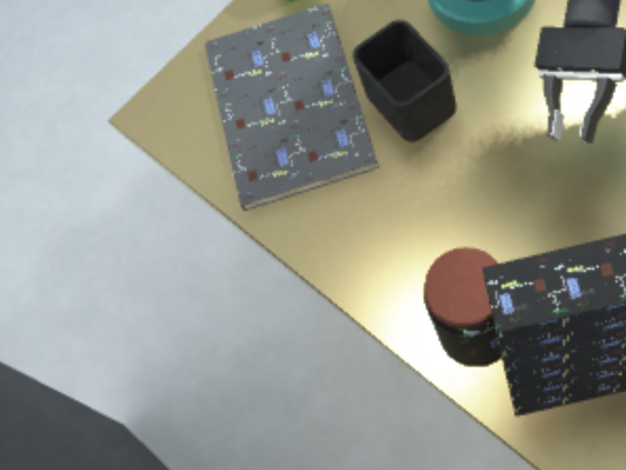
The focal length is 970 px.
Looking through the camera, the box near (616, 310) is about 73.6 cm away.
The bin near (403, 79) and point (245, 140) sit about 20.9 cm from each other.
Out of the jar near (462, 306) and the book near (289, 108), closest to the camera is the jar.
